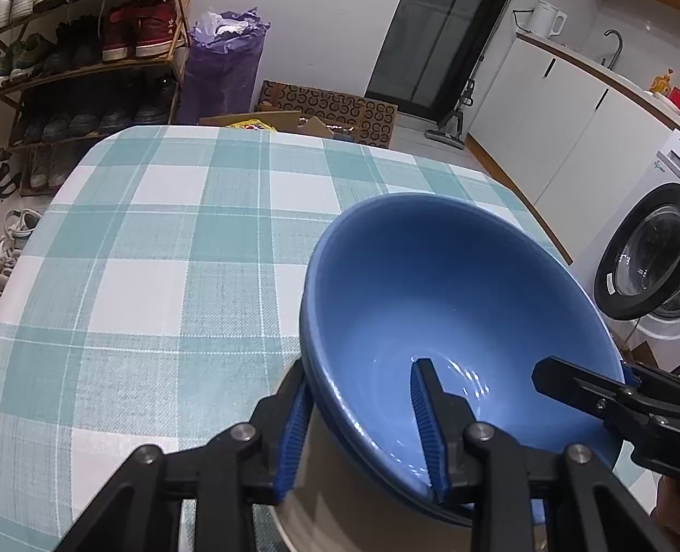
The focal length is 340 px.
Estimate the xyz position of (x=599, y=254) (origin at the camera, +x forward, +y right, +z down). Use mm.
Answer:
(964, 958, -86)

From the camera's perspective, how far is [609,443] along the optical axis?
0.337 ft

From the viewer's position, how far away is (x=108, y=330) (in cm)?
19.8

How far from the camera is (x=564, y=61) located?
3.651ft

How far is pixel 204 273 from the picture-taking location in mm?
256

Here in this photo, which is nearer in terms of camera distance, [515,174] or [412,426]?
[412,426]

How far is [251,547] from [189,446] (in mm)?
150

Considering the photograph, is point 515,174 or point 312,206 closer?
point 312,206

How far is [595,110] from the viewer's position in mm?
1003

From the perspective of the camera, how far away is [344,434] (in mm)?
84

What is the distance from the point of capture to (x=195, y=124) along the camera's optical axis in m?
0.749

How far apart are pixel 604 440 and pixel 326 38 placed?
1.174 meters

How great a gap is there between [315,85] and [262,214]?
3.025 ft

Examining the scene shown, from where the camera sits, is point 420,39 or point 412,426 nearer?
point 412,426

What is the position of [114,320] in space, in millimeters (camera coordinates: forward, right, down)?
(204, -167, 32)

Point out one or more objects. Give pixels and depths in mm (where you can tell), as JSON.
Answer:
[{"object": "washing machine", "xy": [666, 257]}, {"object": "cardboard box", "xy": [329, 111], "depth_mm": 1042}, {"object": "purple bag", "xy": [226, 62], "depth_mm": 639}, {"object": "checked tablecloth", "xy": [150, 274], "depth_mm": 240}, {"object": "shoe rack", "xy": [89, 29]}]

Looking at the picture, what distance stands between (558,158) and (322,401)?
1654 mm

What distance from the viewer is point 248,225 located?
1.009 feet
